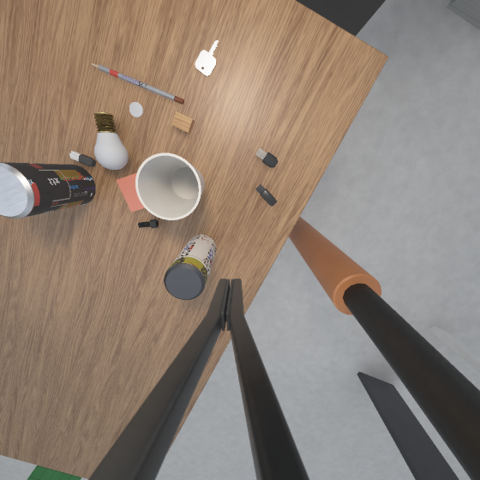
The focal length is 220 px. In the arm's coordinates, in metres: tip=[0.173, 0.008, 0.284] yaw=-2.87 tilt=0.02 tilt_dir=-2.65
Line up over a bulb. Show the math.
Bulb: pixel (109, 143)
Spot straight below the gripper: (239, 206)
Gap right in the picture ≈ -0.185 m
Gap up in the picture ≈ 0.100 m
Picture right, in the arm's axes = (cos(yaw), sin(yaw)) = (cos(-2.87), sin(-2.87)) = (-0.963, -0.268)
Picture up, in the arm's axes = (-sin(yaw), cos(yaw)) = (0.268, -0.963)
Move = gap right · picture right + gap up · picture up = -0.185 · (-0.963, -0.268) + 0.100 · (0.268, -0.963) = (0.205, -0.047) m
Target = tip + move = (0.173, 0.008) + (0.205, -0.047) = (0.378, -0.039) m
Distance to move = √(0.205² + (-0.047)²) = 0.210 m
Already lined up (within 0.02 m)? 0.210 ≥ 0.02, so no
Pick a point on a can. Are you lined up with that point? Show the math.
Can: pixel (191, 268)
Spot straight below the gripper: (239, 206)
Gap right in the picture ≈ -0.058 m
Gap up in the picture ≈ -0.055 m
Picture right, in the arm's axes = (cos(yaw), sin(yaw)) = (cos(-2.87), sin(-2.87)) = (-0.963, -0.268)
Picture up, in the arm's axes = (-sin(yaw), cos(yaw)) = (0.268, -0.963)
Move = gap right · picture right + gap up · picture up = -0.058 · (-0.963, -0.268) + (-0.055) · (0.268, -0.963) = (0.041, 0.069) m
Target = tip + move = (0.173, 0.008) + (0.041, 0.069) = (0.214, 0.077) m
Distance to move = √(0.041² + 0.069²) = 0.080 m
Lined up (within 0.02 m)? 0.080 ≥ 0.02, so no
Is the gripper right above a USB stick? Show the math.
USB stick: pixel (266, 195)
Spot straight below the gripper: (239, 206)
Gap right in the picture ≈ 0.045 m
Gap up in the picture ≈ 0.017 m
Picture right, in the arm's axes = (cos(yaw), sin(yaw)) = (cos(-2.87), sin(-2.87)) = (-0.963, -0.268)
Picture up, in the arm's axes = (-sin(yaw), cos(yaw)) = (0.268, -0.963)
Move = gap right · picture right + gap up · picture up = 0.045 · (-0.963, -0.268) + 0.017 · (0.268, -0.963) = (-0.039, -0.028) m
Target = tip + move = (0.173, 0.008) + (-0.039, -0.028) = (0.134, -0.020) m
Distance to move = √((-0.039)² + (-0.028)²) = 0.048 m
Lined up (within 0.02 m)? 0.048 ≥ 0.02, so no
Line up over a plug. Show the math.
Plug: pixel (267, 158)
Spot straight below the gripper: (239, 206)
Gap right in the picture ≈ 0.046 m
Gap up in the picture ≈ 0.075 m
Picture right, in the arm's axes = (cos(yaw), sin(yaw)) = (cos(-2.87), sin(-2.87)) = (-0.963, -0.268)
Picture up, in the arm's axes = (-sin(yaw), cos(yaw)) = (0.268, -0.963)
Move = gap right · picture right + gap up · picture up = 0.046 · (-0.963, -0.268) + 0.075 · (0.268, -0.963) = (-0.024, -0.085) m
Target = tip + move = (0.173, 0.008) + (-0.024, -0.085) = (0.149, -0.077) m
Distance to move = √((-0.024)² + (-0.085)²) = 0.088 m
Already lined up (within 0.02 m)? 0.088 ≥ 0.02, so no
